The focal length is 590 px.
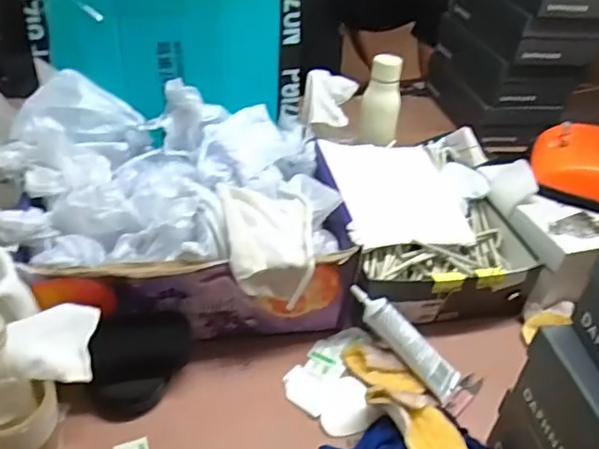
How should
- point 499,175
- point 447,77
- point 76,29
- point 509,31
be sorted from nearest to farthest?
point 76,29, point 499,175, point 509,31, point 447,77

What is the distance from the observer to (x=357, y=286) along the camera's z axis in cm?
73.4

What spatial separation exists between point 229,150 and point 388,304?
29.0 centimetres

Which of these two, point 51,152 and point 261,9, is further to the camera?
point 261,9

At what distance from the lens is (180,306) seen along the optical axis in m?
0.695

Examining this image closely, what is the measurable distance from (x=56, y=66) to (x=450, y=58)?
0.844m

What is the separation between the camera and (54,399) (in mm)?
581

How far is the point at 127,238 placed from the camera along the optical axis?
2.165 feet

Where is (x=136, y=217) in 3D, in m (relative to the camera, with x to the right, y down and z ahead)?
(-0.190, -0.008, 0.684)

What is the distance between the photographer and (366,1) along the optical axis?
2.088m

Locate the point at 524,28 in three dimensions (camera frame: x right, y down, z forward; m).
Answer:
(0.402, -0.350, 1.050)

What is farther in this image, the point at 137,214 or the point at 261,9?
the point at 261,9

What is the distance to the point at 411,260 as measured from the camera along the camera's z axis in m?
0.808

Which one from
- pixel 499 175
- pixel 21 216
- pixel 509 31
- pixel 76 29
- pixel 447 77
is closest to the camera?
pixel 21 216

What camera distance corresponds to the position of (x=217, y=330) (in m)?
0.726

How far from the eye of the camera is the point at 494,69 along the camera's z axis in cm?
114.8

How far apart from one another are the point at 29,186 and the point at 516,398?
59.3cm

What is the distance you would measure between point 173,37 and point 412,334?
1.636 ft

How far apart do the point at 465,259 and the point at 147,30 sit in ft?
1.757

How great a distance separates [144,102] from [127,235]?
241 millimetres

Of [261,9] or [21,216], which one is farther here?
[261,9]

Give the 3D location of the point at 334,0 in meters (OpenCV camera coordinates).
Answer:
(0.129, -0.831, 2.171)

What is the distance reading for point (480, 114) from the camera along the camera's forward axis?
48.32 inches
